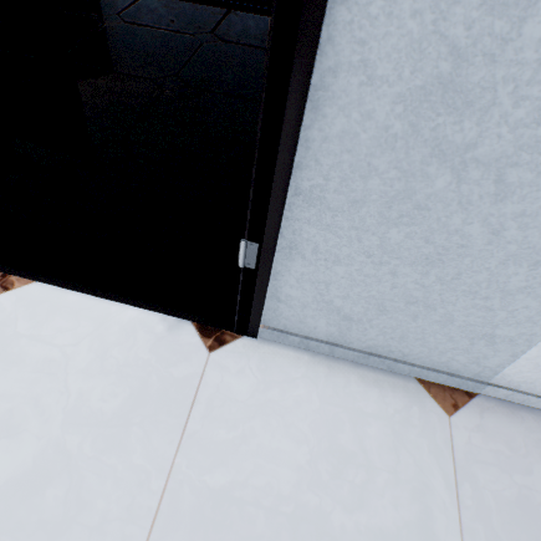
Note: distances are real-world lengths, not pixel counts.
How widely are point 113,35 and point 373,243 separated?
8.79 feet

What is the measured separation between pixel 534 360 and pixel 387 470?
1.65 feet

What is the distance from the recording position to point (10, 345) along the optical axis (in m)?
1.20

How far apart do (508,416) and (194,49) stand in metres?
2.69

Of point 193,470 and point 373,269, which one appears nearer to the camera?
point 373,269

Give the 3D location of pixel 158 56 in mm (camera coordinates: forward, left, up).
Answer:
(2498, 744, 1421)

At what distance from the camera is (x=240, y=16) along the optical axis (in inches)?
122

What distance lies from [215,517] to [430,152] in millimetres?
971

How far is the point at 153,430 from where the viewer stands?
1.12m

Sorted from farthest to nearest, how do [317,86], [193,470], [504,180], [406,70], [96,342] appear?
[96,342] > [193,470] > [504,180] > [317,86] > [406,70]

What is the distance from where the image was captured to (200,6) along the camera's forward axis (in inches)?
124

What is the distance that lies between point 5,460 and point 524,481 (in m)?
1.38

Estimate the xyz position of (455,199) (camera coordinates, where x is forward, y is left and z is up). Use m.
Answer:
(0.80, -0.36, 0.14)

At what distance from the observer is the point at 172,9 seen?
304 centimetres

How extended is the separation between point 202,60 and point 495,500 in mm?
2666

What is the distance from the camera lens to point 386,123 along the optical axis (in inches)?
27.7

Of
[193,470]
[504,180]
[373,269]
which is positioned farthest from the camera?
[193,470]

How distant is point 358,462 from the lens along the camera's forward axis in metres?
1.15

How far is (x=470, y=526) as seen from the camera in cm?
109

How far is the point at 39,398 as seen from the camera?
1124mm

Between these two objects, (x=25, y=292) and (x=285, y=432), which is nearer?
(x=285, y=432)

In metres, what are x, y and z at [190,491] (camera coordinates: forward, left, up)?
(1.05, 0.21, -0.56)
